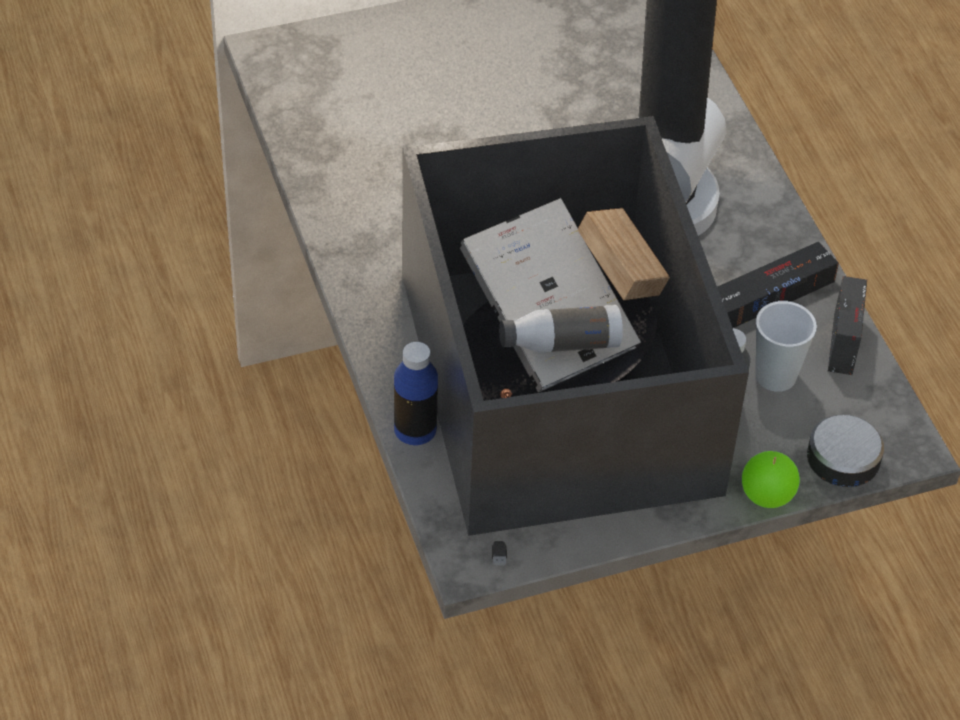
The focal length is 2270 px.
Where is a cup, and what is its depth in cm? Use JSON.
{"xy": [782, 343], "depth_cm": 270.3}
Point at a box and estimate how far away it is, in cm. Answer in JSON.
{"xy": [847, 325], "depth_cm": 267.4}
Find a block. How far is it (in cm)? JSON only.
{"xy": [623, 254], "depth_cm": 258.1}
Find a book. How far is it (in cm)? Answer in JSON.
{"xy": [543, 279], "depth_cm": 260.1}
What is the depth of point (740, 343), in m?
2.590
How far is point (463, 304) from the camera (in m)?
2.766
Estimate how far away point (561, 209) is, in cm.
263.7
